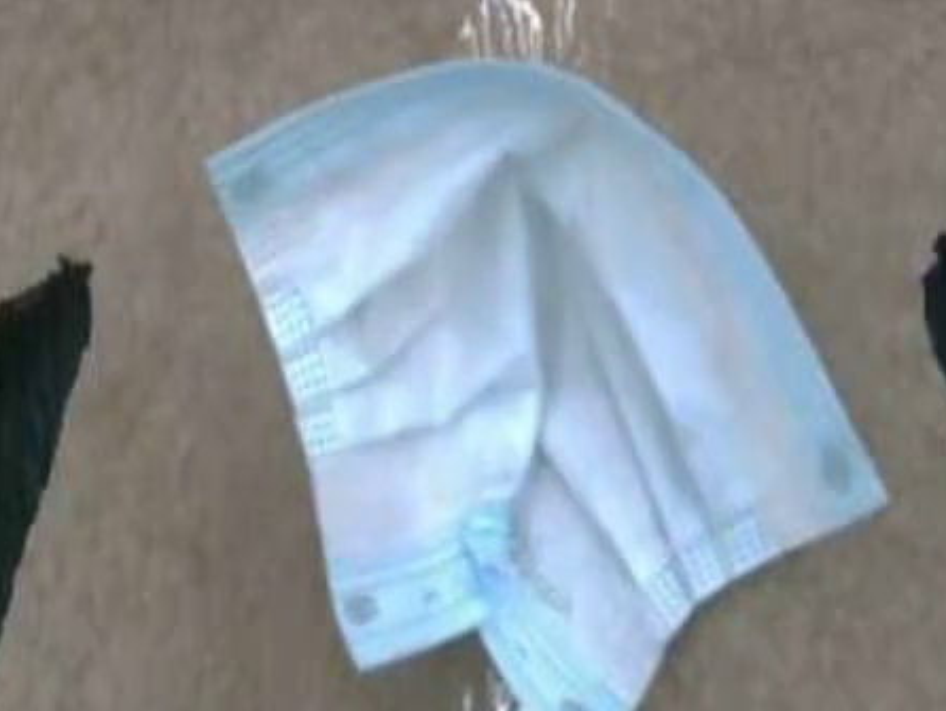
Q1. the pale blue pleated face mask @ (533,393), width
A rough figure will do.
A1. approx. 4 in

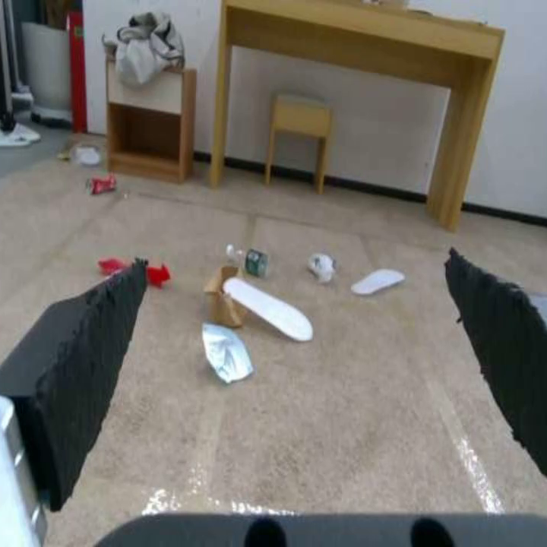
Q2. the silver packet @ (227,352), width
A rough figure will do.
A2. approx. 4 in

